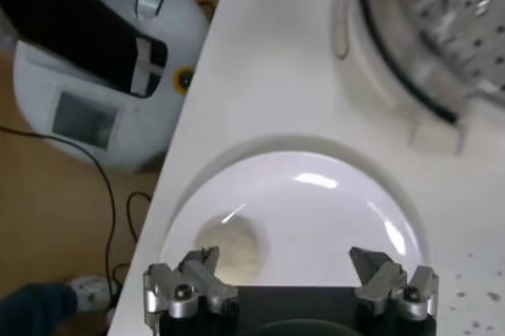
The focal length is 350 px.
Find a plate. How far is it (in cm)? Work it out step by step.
Position in the image: (313, 208)
Edge pixels: (176, 216), (407, 221)
Apparent size = sqrt((407 - 176)^2 + (221 - 216)^2) = 231 px
Actual size ≈ 27.4 cm
Distance = focal length * actual size / apparent size = 350 * 27.4 / 231 = 41.5 cm
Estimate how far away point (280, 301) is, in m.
0.153
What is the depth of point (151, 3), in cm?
102.9
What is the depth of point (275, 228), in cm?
42.7
